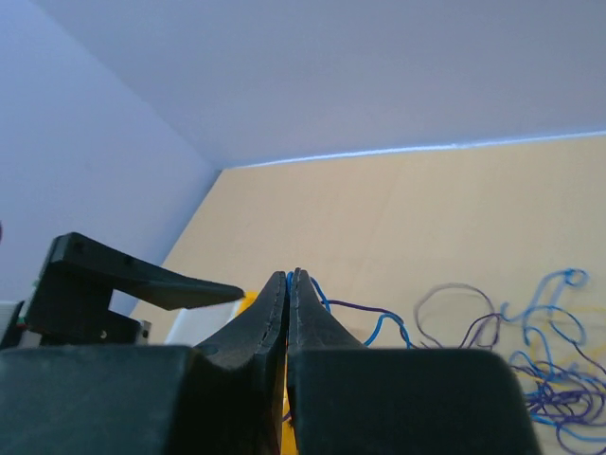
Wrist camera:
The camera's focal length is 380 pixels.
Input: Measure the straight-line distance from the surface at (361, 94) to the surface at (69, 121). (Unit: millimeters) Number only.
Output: 572
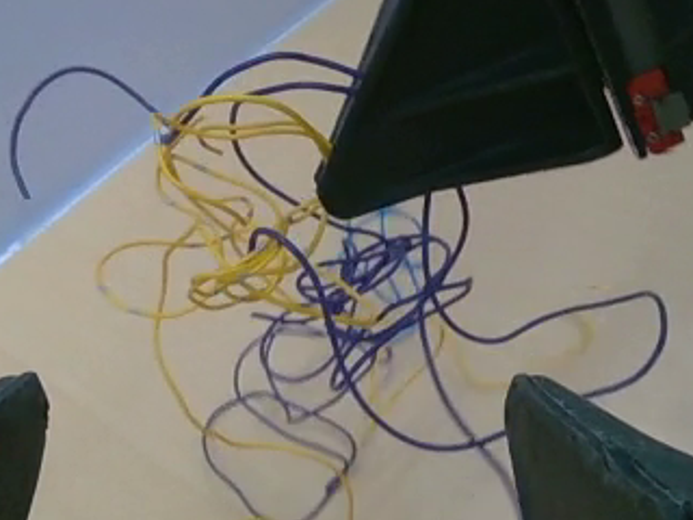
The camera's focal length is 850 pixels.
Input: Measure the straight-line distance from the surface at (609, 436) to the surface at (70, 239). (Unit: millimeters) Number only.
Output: 523
